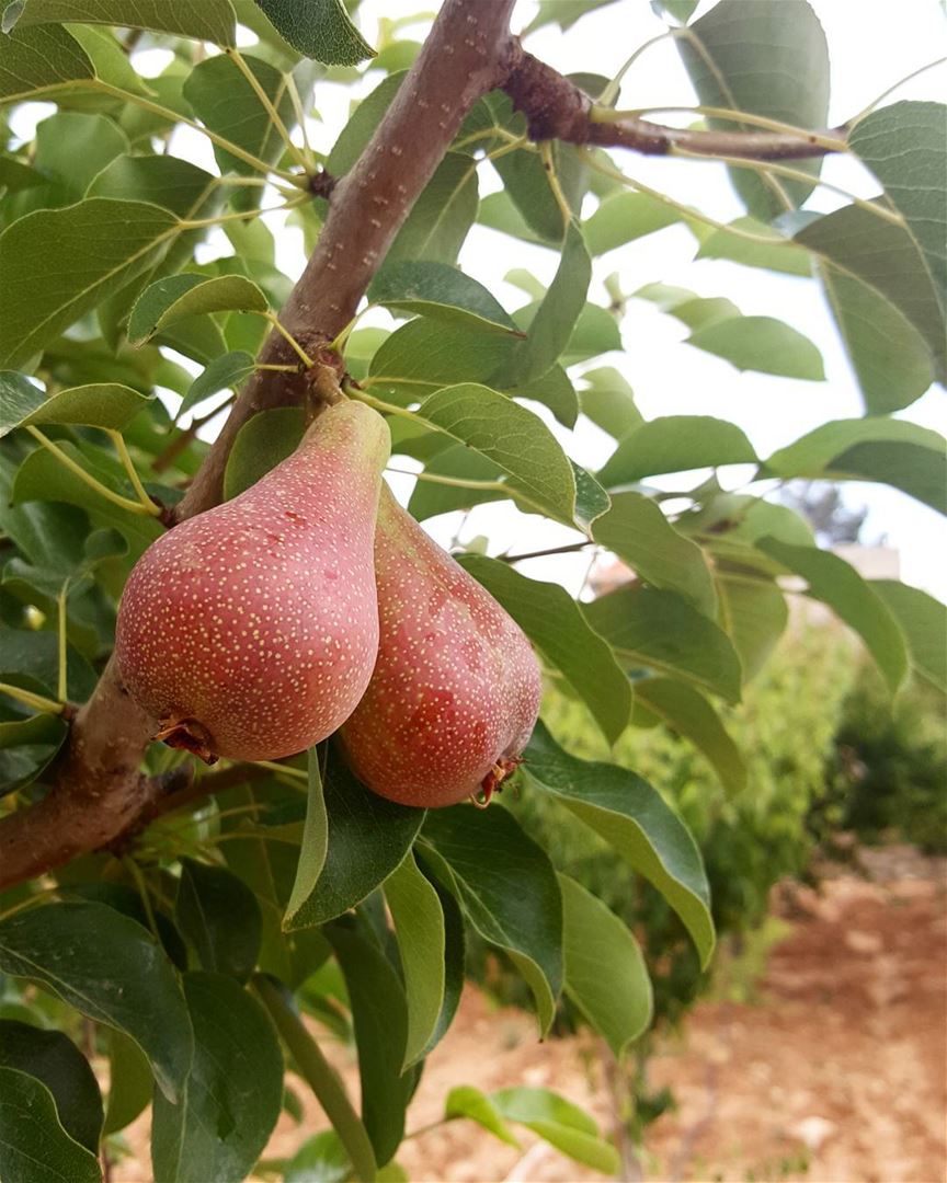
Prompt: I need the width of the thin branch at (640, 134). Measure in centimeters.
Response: 0.8 centimeters

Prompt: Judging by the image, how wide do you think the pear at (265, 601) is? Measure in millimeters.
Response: 51 millimeters

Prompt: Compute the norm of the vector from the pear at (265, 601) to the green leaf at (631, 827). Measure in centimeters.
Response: 13.9 centimeters

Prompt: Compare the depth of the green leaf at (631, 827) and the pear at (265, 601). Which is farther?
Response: The green leaf

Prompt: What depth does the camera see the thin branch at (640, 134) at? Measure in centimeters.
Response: 43.3 centimeters

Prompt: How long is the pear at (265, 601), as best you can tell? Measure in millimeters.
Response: 80 millimeters

